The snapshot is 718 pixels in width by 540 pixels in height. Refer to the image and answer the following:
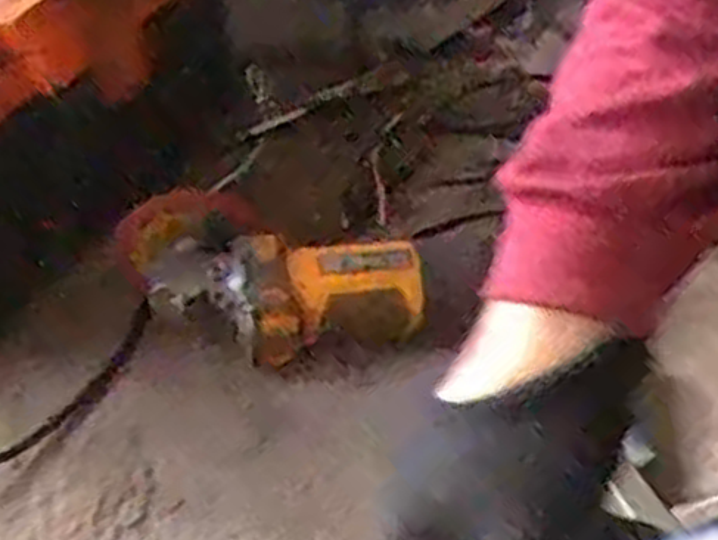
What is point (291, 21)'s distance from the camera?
3.160 ft

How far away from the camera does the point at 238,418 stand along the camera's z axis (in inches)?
26.07

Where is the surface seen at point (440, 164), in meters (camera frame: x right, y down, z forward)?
(0.061, -0.080, 0.858)

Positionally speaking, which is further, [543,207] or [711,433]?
[711,433]

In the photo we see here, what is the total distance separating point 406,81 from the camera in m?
0.941

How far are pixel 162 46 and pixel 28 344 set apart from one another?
22.5cm

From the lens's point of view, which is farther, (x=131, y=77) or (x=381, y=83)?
(x=381, y=83)

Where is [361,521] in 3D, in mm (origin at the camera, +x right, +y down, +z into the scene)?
(2, 139, 610)

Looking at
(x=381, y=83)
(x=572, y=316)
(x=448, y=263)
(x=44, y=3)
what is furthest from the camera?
(x=381, y=83)

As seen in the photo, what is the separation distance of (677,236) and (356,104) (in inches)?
21.70

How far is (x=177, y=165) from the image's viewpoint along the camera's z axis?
0.868m

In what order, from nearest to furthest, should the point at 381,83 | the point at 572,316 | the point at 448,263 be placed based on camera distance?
the point at 572,316
the point at 448,263
the point at 381,83

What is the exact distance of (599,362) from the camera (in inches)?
14.90

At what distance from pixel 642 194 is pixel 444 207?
0.464 meters

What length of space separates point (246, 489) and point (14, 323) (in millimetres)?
192

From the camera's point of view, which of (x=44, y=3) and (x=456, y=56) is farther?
(x=456, y=56)

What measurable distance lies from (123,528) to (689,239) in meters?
0.365

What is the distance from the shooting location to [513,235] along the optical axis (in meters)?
0.402

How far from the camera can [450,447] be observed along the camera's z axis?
1.251 feet

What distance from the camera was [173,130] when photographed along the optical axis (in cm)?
84.0

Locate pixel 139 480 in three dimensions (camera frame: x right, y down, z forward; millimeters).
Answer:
(-129, 123, 642)

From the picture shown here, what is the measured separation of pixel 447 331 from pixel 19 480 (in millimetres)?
273

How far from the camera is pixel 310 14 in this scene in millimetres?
992
